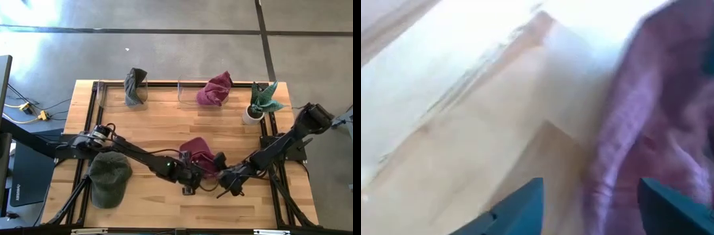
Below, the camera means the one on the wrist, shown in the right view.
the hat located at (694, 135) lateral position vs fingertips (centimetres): right by 7
